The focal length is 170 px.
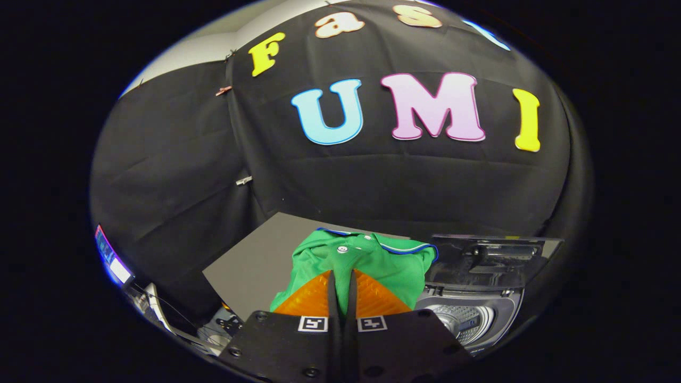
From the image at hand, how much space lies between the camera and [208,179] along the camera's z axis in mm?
826

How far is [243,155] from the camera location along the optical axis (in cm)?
103.5

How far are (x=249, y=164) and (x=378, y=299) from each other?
3.929 feet

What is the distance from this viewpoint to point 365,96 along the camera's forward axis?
62.9 cm

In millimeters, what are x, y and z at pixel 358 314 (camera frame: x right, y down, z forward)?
(7, 72, 74)

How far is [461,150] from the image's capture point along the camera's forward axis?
1.962ft

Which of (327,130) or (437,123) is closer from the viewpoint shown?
(437,123)

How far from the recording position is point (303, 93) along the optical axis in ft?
2.315

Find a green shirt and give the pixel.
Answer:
(372, 261)

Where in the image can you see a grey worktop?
[250,261]

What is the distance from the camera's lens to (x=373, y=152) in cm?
76.3

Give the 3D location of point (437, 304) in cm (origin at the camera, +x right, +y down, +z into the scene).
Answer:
(25.7, 33.6, 34.6)

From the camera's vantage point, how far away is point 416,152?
68.5 cm

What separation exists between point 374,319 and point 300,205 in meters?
1.114

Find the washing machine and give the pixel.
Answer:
(468, 313)

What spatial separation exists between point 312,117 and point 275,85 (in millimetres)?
350

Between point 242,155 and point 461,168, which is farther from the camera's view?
point 242,155

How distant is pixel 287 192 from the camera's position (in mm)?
1119

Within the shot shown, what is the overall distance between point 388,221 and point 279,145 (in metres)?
0.810

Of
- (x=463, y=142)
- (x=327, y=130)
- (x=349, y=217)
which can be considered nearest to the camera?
(x=463, y=142)
